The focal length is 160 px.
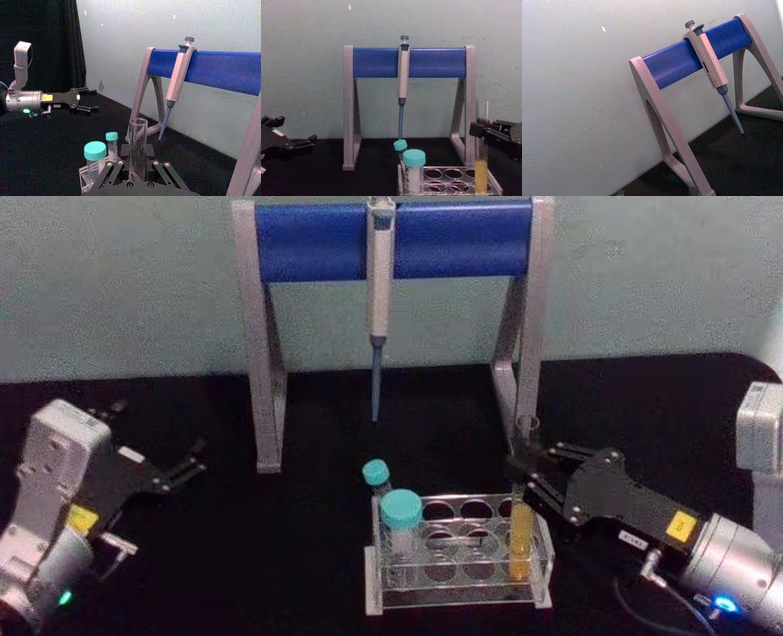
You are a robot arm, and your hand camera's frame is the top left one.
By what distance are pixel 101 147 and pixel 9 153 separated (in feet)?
1.119

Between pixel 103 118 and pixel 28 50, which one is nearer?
pixel 28 50

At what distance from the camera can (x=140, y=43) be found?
2.006 feet

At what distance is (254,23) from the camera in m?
0.334

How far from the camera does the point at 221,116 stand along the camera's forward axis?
1.389 ft

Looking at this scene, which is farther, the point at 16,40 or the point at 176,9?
the point at 16,40

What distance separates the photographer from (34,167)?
38.3cm

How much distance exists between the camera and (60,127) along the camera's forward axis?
1.857 ft

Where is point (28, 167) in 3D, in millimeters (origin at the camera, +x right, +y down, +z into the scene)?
(-242, 168, 382)

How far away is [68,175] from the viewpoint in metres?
0.360

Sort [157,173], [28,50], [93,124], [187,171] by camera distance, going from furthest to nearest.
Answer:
[93,124]
[187,171]
[28,50]
[157,173]

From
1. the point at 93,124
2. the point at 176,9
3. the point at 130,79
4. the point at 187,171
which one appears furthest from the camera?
the point at 130,79

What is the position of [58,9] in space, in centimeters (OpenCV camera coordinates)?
(-41.4, -51.9, 92.8)

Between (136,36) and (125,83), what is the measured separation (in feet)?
0.686

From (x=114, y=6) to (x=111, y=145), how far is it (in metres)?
0.621

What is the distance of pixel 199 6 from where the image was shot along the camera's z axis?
16.28 inches

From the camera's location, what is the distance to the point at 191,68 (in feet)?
1.103

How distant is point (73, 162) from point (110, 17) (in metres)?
0.619

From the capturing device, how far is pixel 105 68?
85.1 centimetres

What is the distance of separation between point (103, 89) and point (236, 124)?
67.8 cm

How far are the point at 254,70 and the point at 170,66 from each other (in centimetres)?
16.6

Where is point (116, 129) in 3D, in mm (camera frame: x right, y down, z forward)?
(-45, 109, 556)

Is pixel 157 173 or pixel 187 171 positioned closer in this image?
pixel 157 173
